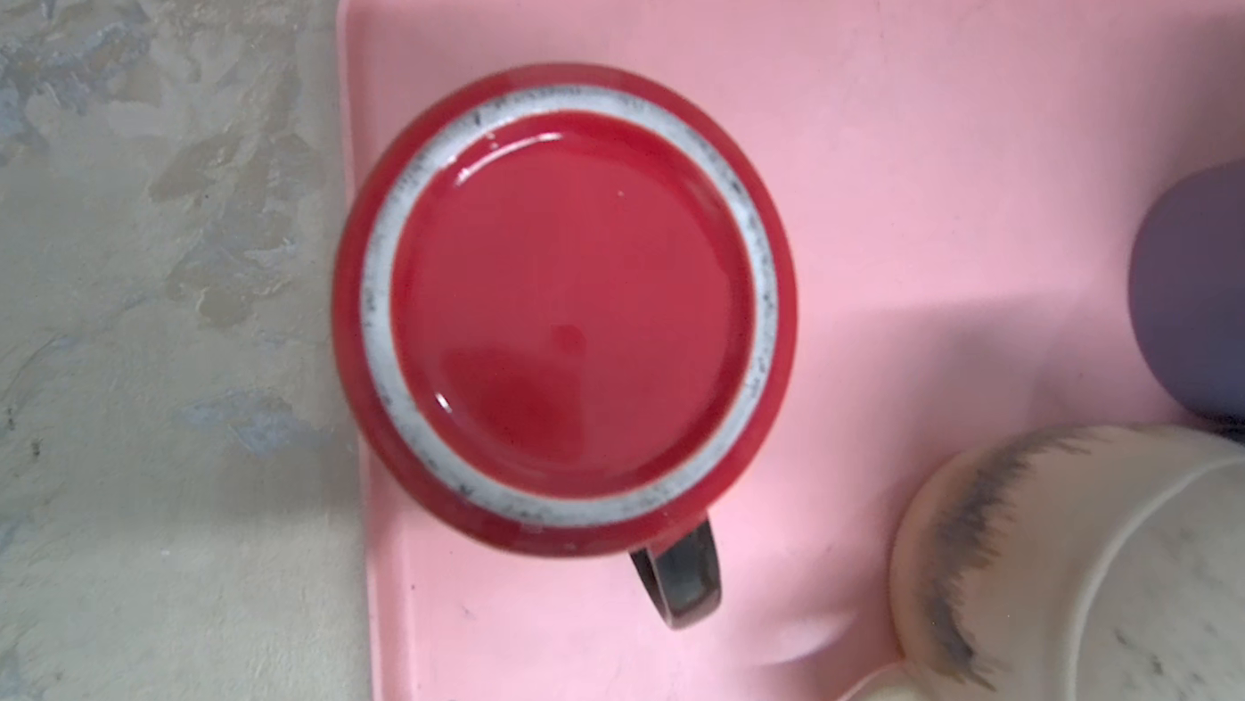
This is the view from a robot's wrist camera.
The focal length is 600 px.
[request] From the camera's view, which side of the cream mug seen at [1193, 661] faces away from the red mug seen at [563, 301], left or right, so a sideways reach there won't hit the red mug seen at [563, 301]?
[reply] right
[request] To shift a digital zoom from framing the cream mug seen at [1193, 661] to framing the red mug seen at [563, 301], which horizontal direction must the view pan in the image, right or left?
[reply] left
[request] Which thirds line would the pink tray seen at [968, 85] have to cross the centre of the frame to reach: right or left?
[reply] left
